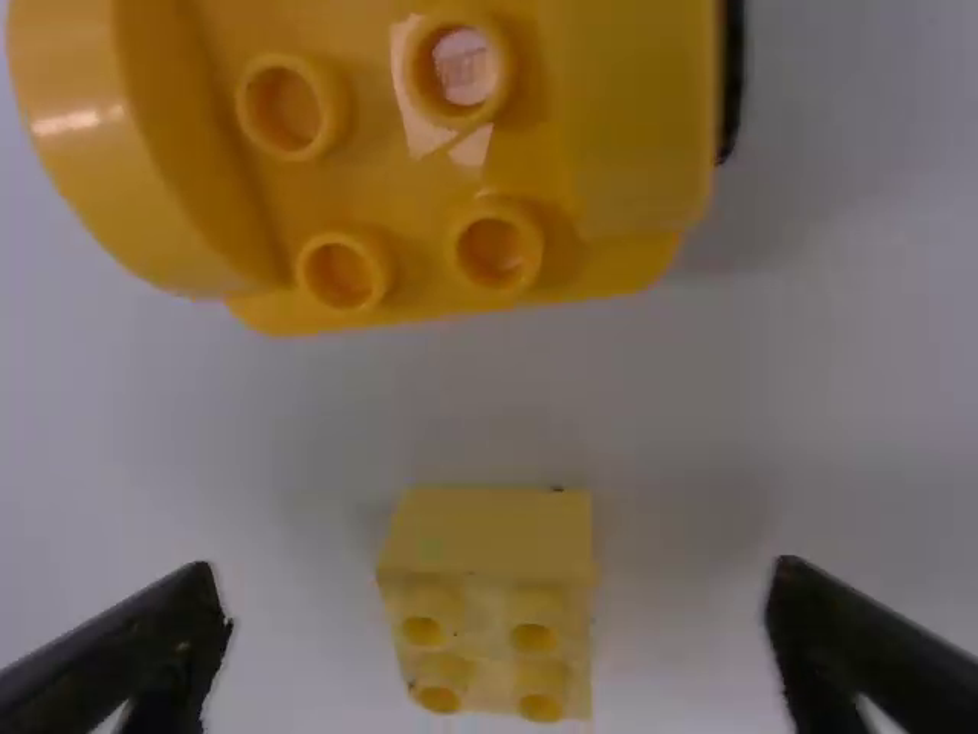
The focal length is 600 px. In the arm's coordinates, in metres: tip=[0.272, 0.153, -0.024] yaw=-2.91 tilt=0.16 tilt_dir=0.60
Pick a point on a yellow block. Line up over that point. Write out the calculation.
Yellow block: at (486, 574)
Going straight down, the gripper lands at: (495, 593)
Error right in the picture ≈ 0.000 m
Error up in the picture ≈ 0.011 m
Picture right, in the arm's axes = (cos(yaw), sin(yaw)) = (cos(-2.91), sin(-2.91)) = (-0.973, -0.230)
Picture up, in the arm's axes = (-sin(yaw), cos(yaw)) = (0.230, -0.973)
Move = error right × picture right + error up × picture up = 0.000 × (-0.973, -0.230) + 0.011 × (0.230, -0.973) = (0.003, -0.011) m
Goal = tip + move = (0.272, 0.153) + (0.003, -0.011) = (0.275, 0.142) m
Length of the move = √(0.003² + (-0.011)²) = 0.011 m
Already lined up (within 0.02 m)? 0.011 < 0.02, so yes
